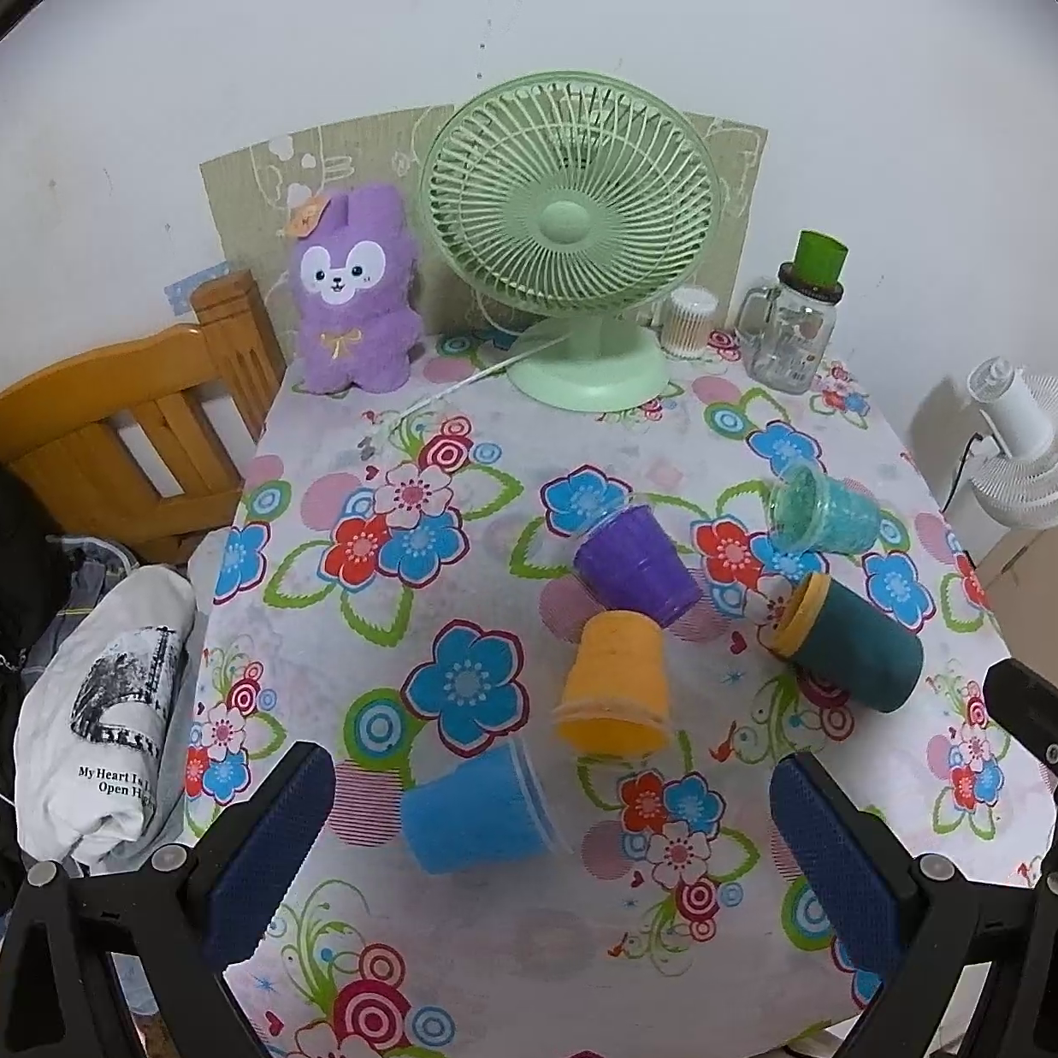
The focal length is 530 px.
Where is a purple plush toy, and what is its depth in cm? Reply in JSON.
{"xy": [351, 264], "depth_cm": 40.6}
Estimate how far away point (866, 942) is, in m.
0.061
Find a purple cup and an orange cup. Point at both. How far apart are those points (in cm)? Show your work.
Purple cup: pixel (627, 561), depth ≈ 33.1 cm
Orange cup: pixel (612, 708), depth ≈ 27.2 cm
Offset across the image ≈ 8.3 cm
Depth offset = 33.1 - 27.2 = 5.9 cm
Distance = sqrt(offset across the image^2 + depth offset^2) = sqrt(8.3^2 + 5.9^2) = 10.2 cm
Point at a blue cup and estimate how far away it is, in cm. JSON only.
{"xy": [484, 812], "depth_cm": 24.7}
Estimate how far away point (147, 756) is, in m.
0.394
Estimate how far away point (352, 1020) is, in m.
0.228
